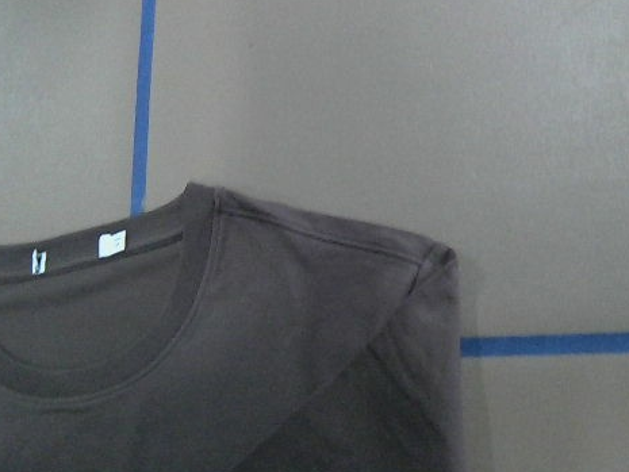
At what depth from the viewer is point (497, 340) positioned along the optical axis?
0.992 ft

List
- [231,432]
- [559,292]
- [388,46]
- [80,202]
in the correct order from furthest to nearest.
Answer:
1. [80,202]
2. [388,46]
3. [231,432]
4. [559,292]

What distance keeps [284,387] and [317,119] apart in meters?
0.150

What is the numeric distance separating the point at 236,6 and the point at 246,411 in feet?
0.798

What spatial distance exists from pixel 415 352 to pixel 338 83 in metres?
0.159

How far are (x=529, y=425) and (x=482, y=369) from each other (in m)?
0.033

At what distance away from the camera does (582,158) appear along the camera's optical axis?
0.310 meters

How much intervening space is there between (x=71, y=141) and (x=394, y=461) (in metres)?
0.277

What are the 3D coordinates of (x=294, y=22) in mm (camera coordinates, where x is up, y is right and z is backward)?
(128, -12, -377)

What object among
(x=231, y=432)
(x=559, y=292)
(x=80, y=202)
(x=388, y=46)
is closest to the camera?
(x=559, y=292)

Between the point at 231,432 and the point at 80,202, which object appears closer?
the point at 231,432

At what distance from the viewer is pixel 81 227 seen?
38.9cm

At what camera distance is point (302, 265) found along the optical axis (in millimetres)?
339

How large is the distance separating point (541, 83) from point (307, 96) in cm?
13.0

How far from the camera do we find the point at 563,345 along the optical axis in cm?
29.3

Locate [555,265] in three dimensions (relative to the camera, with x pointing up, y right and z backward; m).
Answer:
(-0.015, 0.119, -0.302)

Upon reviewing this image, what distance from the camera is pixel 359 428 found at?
0.309 meters

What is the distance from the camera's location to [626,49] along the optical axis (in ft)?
1.033

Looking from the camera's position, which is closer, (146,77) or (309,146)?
(309,146)

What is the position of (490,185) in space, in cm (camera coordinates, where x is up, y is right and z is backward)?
(2.6, 9.2, -32.1)

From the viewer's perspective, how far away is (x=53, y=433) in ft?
1.189

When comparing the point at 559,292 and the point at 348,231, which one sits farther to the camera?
the point at 348,231

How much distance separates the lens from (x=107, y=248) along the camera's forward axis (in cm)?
37.9
